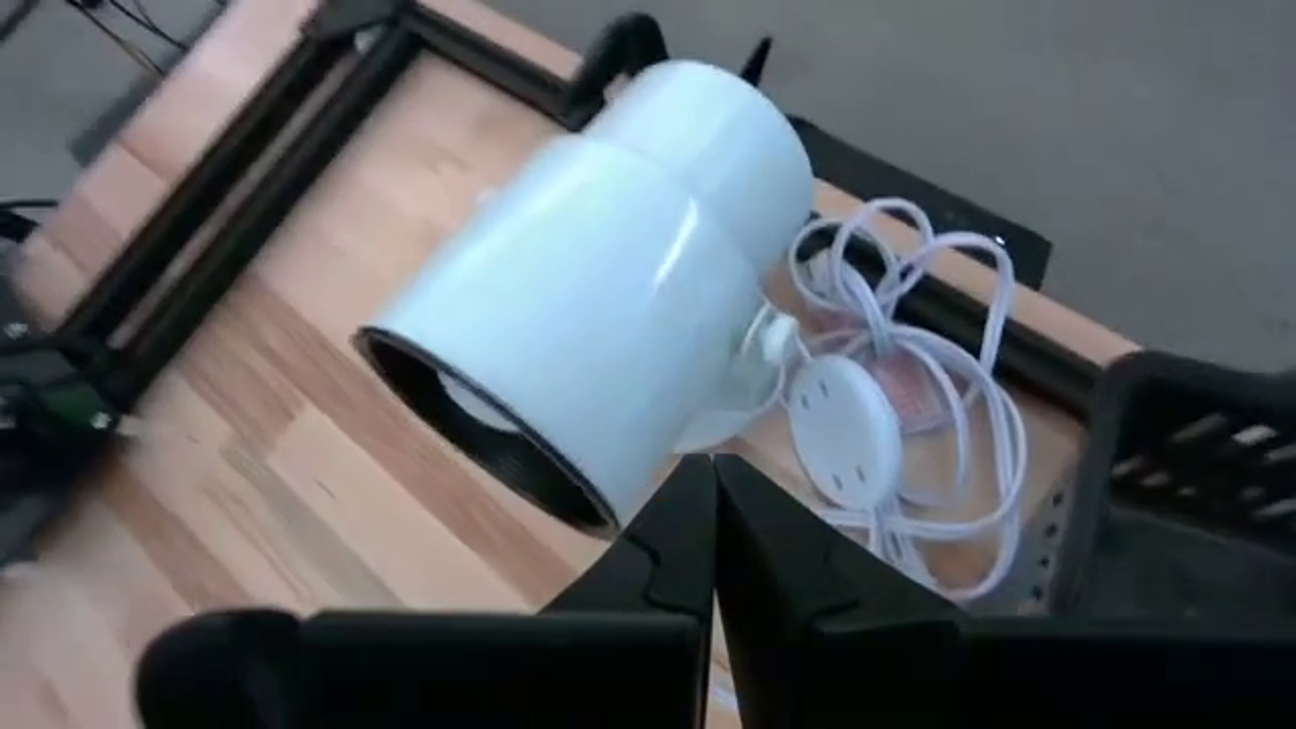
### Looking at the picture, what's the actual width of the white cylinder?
177 mm

